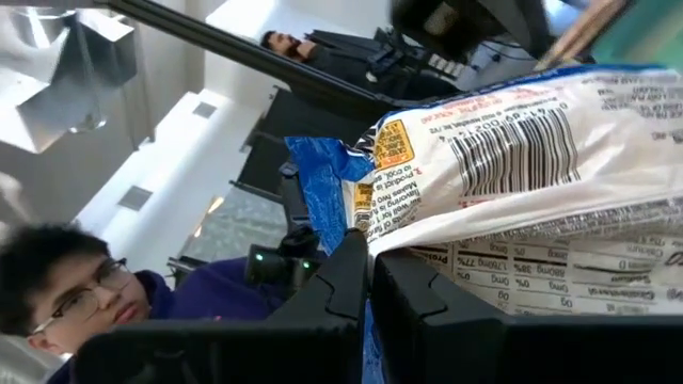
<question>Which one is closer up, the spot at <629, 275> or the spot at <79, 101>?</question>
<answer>The spot at <629, 275>.</answer>
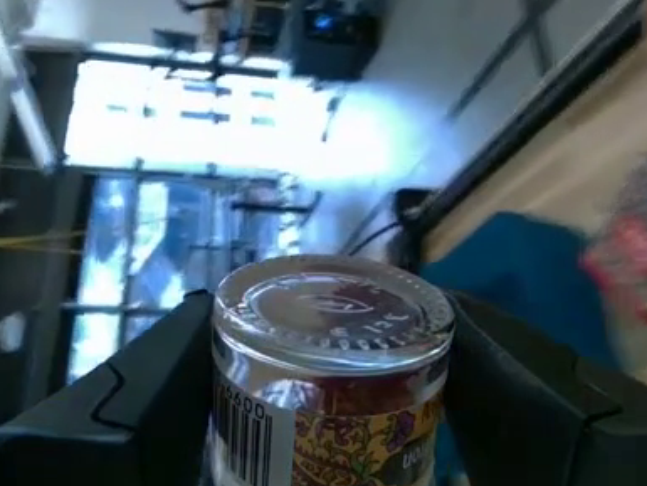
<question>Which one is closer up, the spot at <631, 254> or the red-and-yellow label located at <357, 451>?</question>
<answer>The red-and-yellow label located at <357, 451>.</answer>
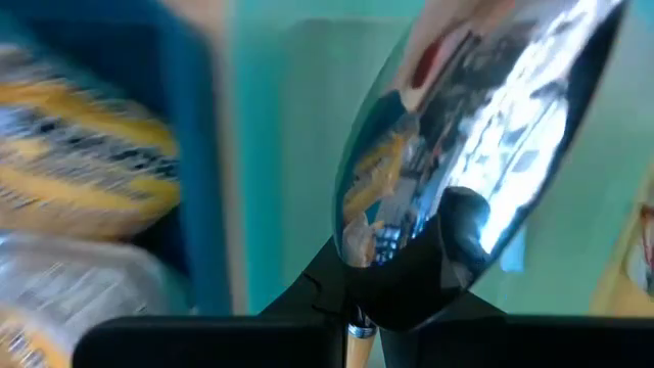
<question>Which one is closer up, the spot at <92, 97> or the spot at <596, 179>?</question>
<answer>The spot at <92, 97>.</answer>
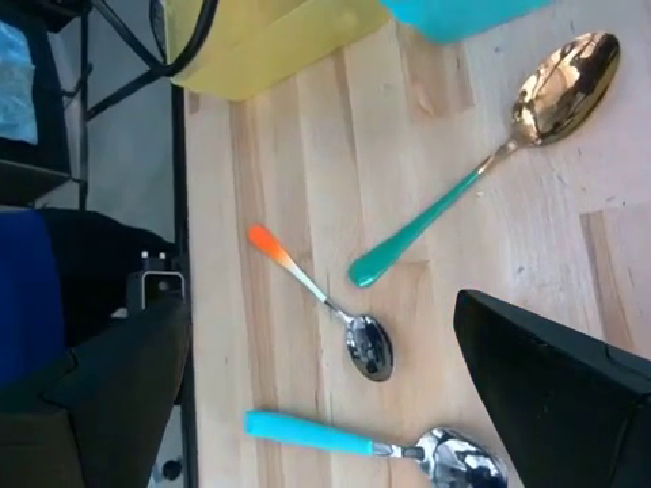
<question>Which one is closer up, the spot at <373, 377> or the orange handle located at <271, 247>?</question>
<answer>The spot at <373, 377>.</answer>
